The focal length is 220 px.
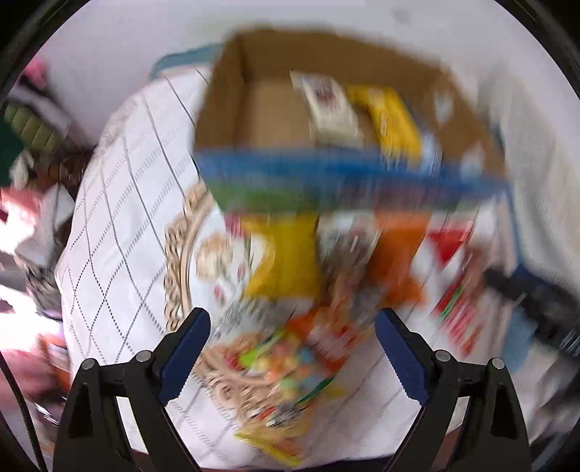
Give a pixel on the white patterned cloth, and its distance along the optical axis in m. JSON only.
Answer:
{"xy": [120, 218], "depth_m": 0.240}

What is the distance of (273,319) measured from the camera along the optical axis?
9.09 inches

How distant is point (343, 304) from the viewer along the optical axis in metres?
0.228

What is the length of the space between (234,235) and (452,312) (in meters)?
0.314

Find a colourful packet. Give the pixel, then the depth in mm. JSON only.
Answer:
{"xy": [286, 359], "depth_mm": 214}

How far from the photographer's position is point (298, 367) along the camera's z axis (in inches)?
8.35

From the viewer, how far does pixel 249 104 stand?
286mm

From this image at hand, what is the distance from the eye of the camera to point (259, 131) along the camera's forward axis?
276 mm

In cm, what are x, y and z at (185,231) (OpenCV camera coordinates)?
(-12.8, -1.6, 24.8)

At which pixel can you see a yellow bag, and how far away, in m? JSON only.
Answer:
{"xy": [286, 258], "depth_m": 0.227}

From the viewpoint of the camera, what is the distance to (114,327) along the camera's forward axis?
0.206 metres

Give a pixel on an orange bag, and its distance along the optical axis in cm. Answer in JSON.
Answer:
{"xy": [395, 261], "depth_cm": 23.6}

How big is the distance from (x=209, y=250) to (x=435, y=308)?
0.300 m

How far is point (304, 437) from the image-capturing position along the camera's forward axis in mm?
210

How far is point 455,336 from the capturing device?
23.8 centimetres

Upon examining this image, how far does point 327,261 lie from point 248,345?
0.127 m

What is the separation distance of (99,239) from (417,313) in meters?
0.442

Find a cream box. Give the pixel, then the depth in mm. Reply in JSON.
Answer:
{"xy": [330, 105], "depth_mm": 260}

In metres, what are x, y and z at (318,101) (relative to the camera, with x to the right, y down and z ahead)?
(0.038, -0.200, 0.263)

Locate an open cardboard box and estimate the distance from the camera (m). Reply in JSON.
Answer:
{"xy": [225, 109], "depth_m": 0.214}
